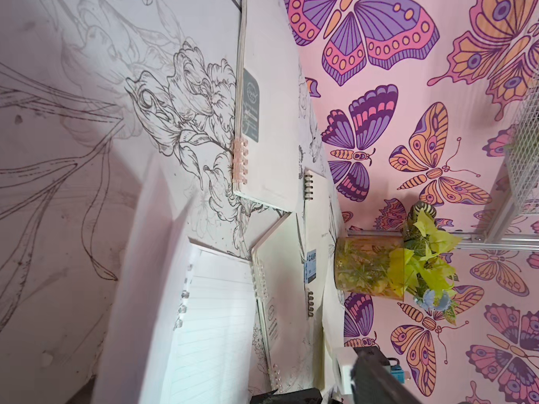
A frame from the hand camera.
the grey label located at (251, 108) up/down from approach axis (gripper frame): 61 millimeters up
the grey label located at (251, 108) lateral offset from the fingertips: 6 millimeters right
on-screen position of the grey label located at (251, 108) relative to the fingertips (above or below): above
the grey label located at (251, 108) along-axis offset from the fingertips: 246 millimeters
